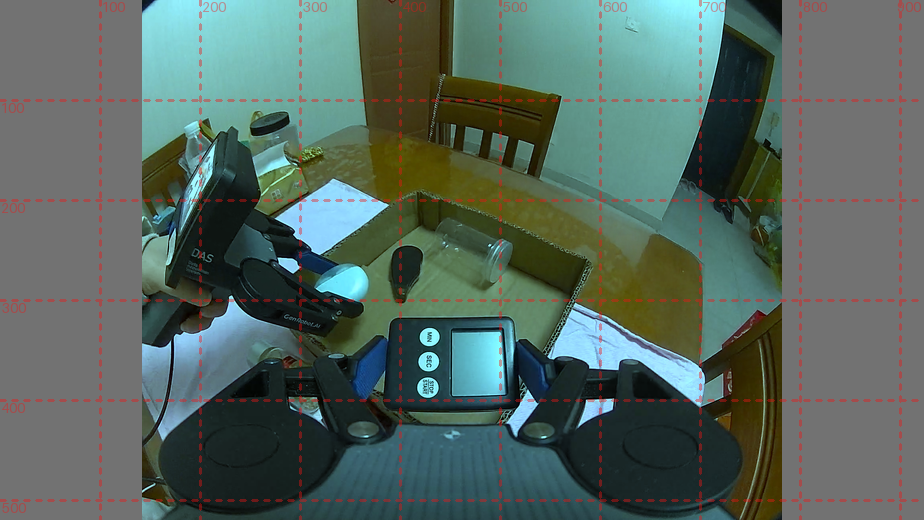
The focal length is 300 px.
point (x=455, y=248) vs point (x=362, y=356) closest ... point (x=362, y=356)
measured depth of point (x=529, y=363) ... 109 millimetres
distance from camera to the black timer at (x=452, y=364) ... 119 millimetres
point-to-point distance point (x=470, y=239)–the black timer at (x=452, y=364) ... 247 millimetres
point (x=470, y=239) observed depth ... 353 millimetres
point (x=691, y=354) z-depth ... 302 millimetres
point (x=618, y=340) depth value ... 317 millimetres
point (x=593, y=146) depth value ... 1704 millimetres
